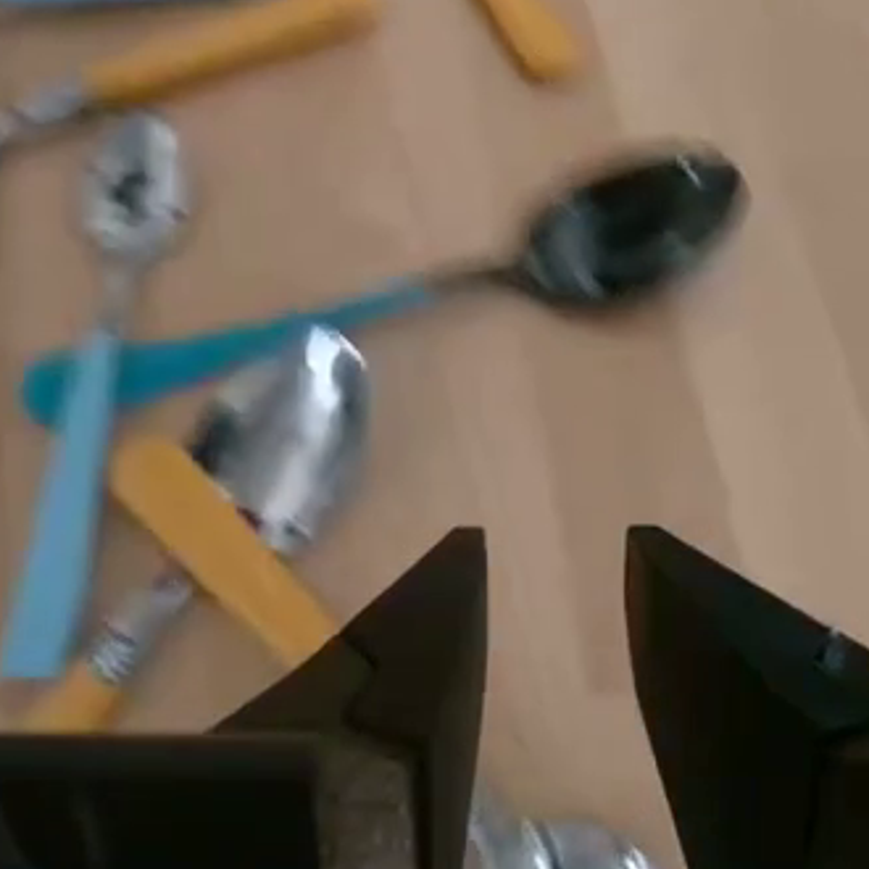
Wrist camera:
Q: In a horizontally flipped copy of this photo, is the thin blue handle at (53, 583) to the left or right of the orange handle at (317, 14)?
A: right
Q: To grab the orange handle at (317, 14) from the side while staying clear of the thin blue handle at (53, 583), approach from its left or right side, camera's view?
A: right
